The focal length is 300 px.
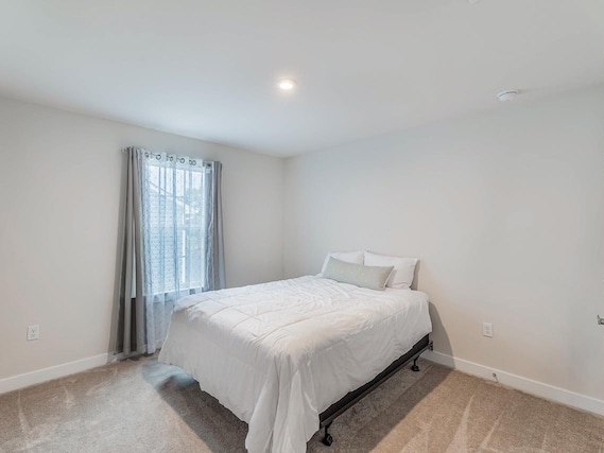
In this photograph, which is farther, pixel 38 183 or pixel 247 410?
pixel 38 183

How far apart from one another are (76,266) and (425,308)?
3.22 meters

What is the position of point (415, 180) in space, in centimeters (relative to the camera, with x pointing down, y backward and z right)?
(-47, -309, 118)

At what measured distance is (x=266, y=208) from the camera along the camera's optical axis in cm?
439

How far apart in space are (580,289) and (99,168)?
4.20 metres

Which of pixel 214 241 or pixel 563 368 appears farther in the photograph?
pixel 214 241

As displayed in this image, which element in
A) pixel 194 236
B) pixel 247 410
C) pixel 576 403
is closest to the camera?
pixel 247 410

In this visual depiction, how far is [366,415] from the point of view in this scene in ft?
6.95

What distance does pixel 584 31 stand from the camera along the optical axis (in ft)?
5.09

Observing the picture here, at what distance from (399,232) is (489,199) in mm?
901

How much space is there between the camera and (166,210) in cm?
329

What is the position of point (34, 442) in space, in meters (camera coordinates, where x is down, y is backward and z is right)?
(1.31, -1.84, -1.62)

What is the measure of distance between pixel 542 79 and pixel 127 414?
372 cm

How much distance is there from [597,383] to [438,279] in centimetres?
127

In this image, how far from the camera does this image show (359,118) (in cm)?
288

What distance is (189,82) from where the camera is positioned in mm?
2171

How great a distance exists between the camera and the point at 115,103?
8.37 ft

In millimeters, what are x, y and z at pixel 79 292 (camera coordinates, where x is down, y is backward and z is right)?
(606, -2791, -2054)

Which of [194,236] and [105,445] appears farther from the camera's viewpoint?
[194,236]

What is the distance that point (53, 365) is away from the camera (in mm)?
2650

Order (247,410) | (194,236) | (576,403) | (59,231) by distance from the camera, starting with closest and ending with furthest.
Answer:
(247,410)
(576,403)
(59,231)
(194,236)

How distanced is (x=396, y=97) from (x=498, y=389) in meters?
2.53

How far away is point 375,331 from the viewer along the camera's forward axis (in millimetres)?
2128
